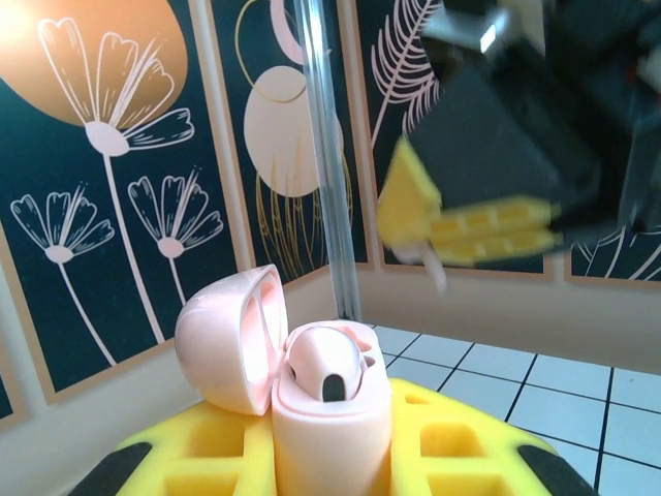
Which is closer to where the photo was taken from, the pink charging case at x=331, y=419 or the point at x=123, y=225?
pink charging case at x=331, y=419
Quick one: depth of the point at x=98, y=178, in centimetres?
52.8
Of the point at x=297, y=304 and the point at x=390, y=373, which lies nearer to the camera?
point at x=390, y=373
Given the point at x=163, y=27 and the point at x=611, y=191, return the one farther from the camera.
point at x=163, y=27
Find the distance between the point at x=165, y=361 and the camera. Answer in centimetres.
61.1
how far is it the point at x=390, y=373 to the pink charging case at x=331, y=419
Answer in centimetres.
62.6
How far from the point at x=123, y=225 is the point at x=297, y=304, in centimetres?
38.6
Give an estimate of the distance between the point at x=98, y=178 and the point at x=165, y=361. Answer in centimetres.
27.9
